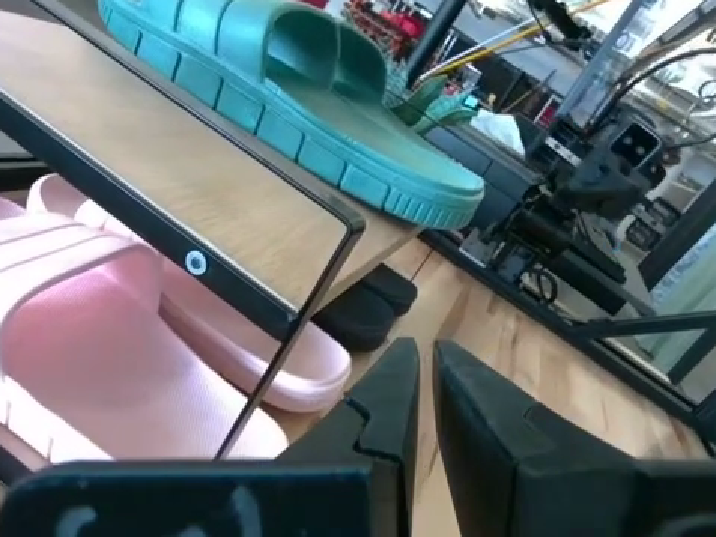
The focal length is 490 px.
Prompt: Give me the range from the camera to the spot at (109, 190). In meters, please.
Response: 0.169 meters

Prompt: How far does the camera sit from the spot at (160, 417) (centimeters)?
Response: 23.4 centimeters

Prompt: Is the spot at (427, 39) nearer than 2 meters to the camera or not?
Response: yep

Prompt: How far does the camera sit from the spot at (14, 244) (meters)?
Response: 0.265 meters

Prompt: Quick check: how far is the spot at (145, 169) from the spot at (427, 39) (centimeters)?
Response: 112.7 centimeters

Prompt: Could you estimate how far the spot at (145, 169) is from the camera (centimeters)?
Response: 17.9 centimeters

